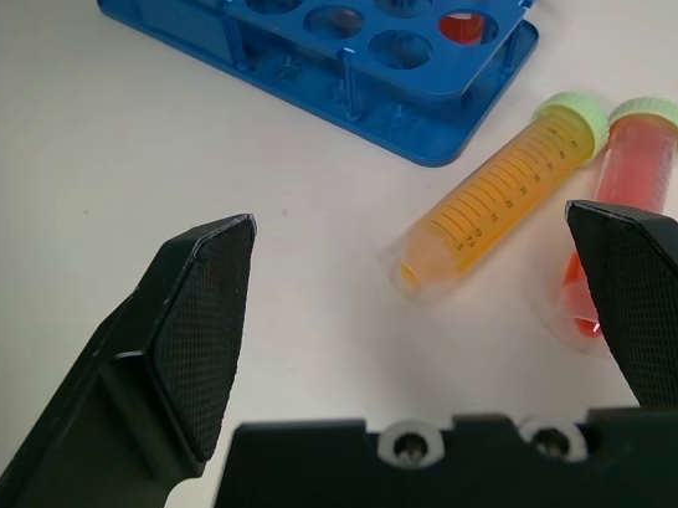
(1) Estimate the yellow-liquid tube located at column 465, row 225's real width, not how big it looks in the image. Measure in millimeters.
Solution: 29 millimeters
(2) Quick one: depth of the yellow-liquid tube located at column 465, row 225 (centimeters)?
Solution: 19.9 centimeters
